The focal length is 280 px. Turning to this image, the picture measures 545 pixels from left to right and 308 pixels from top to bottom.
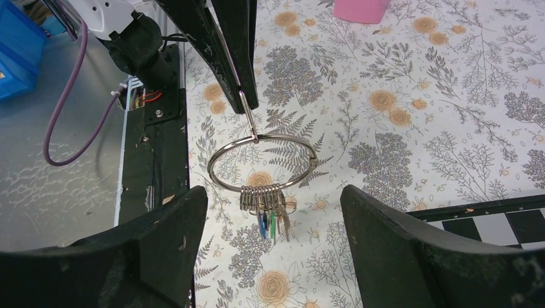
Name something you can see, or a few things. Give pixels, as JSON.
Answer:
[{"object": "big silver ring", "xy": [222, 151]}]

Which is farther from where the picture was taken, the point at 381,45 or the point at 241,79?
the point at 381,45

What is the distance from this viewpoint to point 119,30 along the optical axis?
41.5 cm

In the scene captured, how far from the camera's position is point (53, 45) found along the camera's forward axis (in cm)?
70.6

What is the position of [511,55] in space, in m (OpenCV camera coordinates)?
(0.374, -0.161, 0.434)

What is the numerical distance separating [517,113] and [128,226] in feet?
1.655

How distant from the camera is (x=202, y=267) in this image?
39.0cm

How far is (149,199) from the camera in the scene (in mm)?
451

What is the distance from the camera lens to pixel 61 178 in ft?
1.671

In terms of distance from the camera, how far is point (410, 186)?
1.246 ft

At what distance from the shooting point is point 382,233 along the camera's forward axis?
0.305 ft

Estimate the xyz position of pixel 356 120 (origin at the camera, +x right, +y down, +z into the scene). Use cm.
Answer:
(12.9, -5.7, 44.0)

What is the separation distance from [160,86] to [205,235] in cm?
30.6

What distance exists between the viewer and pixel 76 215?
18.40 inches

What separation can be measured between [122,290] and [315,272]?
0.324 metres

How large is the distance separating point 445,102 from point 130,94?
58.1cm

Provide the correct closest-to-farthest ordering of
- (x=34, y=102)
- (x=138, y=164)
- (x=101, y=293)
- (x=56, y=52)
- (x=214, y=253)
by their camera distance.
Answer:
1. (x=101, y=293)
2. (x=214, y=253)
3. (x=138, y=164)
4. (x=34, y=102)
5. (x=56, y=52)

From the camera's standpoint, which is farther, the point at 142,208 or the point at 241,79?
the point at 142,208
